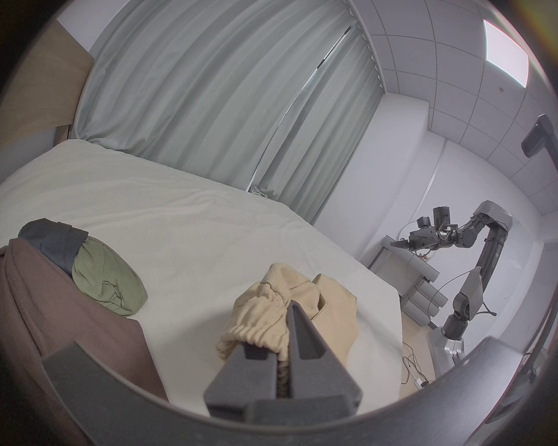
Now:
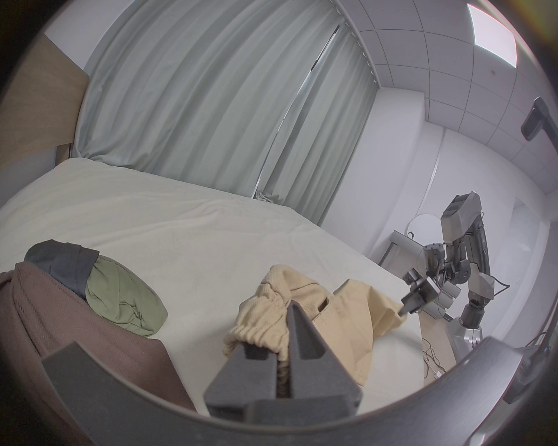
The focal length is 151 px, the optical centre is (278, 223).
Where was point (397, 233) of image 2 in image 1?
[389, 238]
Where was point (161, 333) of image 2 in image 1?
[140, 315]
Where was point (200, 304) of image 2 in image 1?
[180, 290]
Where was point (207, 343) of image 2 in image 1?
[184, 328]
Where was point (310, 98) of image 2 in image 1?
[313, 97]
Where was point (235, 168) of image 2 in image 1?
[232, 160]
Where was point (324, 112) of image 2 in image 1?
[326, 112]
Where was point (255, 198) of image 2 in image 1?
[250, 191]
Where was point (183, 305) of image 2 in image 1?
[164, 290]
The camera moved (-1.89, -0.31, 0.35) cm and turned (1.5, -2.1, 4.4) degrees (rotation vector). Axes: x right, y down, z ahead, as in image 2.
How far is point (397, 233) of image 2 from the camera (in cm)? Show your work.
Same point in image 1: (389, 238)
Lens distortion: too large to triangulate
Depth ~ 189.5 cm
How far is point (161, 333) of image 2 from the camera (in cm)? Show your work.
Same point in image 1: (140, 315)
Lens distortion: too large to triangulate
Depth ~ 15.0 cm
